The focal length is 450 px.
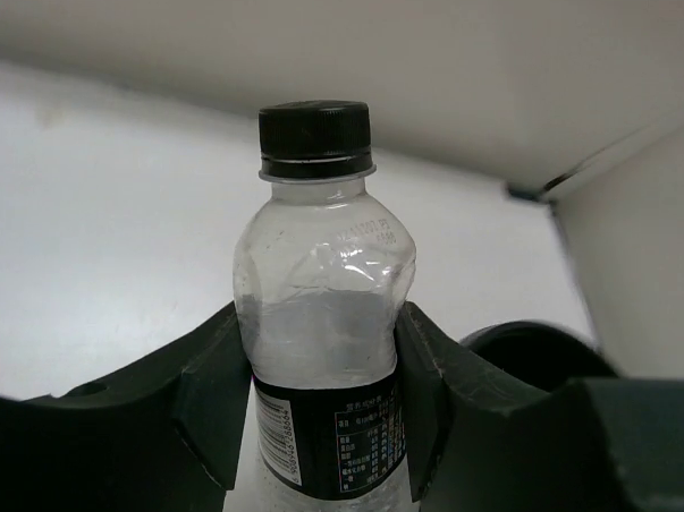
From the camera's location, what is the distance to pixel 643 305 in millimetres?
805

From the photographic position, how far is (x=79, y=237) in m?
0.438

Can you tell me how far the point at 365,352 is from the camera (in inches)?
4.47

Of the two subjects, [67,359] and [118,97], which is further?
[118,97]

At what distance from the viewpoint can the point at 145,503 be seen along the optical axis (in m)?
0.068

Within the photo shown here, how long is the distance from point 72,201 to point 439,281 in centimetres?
47.1

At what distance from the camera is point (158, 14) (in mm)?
462

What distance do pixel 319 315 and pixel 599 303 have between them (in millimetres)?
928

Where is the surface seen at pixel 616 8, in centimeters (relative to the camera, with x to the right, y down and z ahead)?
(32.5, -29.4, 52.4)

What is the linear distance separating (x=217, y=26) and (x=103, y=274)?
0.951 feet

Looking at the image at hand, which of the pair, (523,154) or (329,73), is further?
(523,154)

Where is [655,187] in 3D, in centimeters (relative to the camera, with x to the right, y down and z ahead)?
(56.8, -12.4, 79.9)

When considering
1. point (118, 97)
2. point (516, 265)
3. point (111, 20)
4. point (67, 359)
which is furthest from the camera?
point (516, 265)

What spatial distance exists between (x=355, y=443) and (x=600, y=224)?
929 mm

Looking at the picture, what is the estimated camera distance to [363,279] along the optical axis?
11.0cm

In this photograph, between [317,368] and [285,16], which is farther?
[285,16]

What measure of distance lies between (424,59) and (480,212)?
296 millimetres

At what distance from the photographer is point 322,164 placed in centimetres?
10.8

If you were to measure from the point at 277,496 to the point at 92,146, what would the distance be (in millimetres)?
467

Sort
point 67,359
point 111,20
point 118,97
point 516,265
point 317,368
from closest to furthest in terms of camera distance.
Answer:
point 317,368 → point 67,359 → point 111,20 → point 118,97 → point 516,265

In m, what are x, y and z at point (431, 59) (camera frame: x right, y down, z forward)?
(0.114, -0.249, 0.563)

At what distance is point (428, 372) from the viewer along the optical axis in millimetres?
85

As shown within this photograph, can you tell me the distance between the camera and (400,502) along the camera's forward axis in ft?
0.449
